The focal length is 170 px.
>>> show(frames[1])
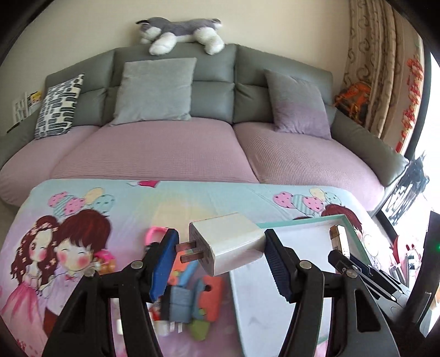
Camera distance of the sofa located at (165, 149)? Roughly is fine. 52 centimetres.
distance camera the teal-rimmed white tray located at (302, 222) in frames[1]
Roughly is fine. 31 centimetres.
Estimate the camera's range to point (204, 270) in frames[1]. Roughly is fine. 24 centimetres.
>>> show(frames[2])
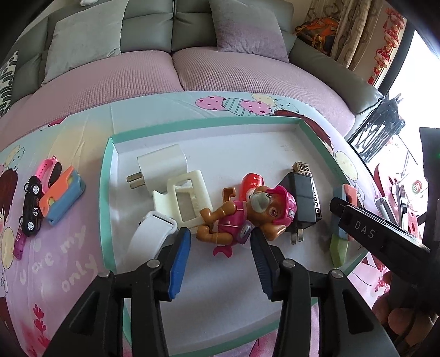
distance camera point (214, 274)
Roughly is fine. 14 centimetres.
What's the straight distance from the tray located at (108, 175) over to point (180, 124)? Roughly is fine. 10 centimetres.
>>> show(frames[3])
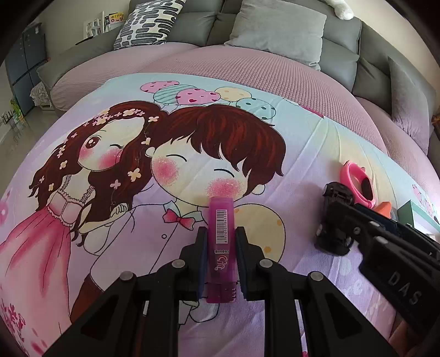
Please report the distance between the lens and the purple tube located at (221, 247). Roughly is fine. 11 centimetres.
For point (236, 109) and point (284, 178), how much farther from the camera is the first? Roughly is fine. 5 centimetres.
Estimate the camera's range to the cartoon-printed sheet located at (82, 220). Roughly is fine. 11 centimetres.
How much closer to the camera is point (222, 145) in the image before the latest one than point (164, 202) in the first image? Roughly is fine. 13 centimetres.
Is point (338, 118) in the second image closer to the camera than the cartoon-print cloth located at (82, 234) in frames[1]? No.
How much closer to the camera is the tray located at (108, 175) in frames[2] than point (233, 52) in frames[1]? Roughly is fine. 63 centimetres.
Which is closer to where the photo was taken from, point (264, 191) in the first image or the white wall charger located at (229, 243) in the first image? The white wall charger located at (229, 243) in the first image.
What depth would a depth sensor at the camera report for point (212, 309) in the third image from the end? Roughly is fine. 19 centimetres.
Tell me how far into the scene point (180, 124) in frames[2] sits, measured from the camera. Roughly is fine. 19 centimetres.
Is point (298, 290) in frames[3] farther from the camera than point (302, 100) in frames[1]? No.
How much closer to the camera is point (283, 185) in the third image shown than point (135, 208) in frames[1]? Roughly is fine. 17 centimetres.
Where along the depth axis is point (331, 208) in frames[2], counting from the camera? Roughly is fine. 16 centimetres.
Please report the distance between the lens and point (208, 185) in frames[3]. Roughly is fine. 14 centimetres.
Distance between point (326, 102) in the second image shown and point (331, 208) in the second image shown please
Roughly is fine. 55 centimetres.
